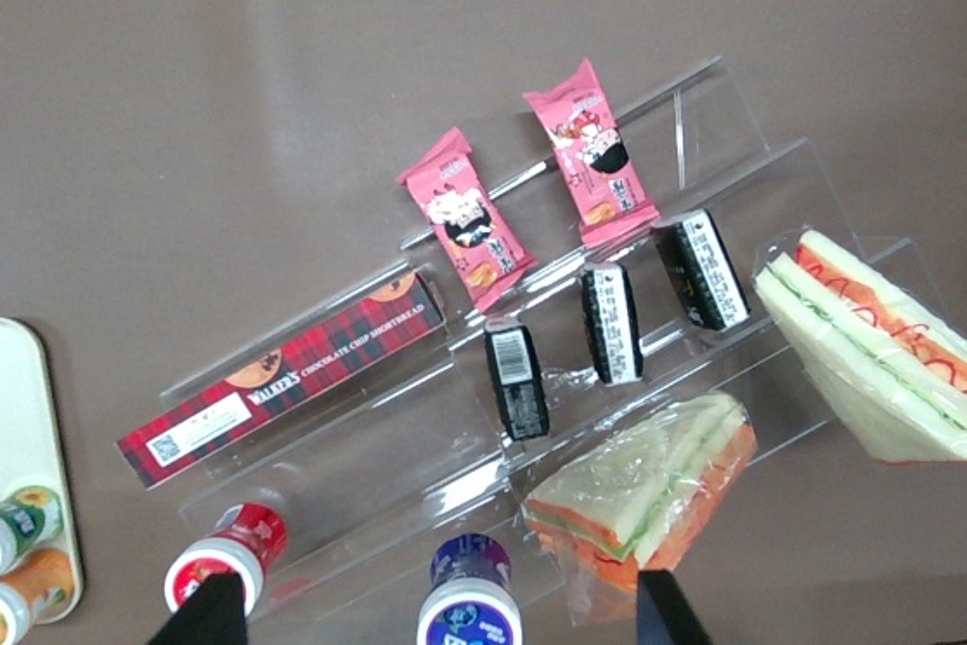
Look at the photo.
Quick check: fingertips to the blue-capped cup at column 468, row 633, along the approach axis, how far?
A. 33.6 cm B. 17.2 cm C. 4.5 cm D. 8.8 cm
B.
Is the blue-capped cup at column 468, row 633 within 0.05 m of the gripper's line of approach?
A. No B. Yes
A.
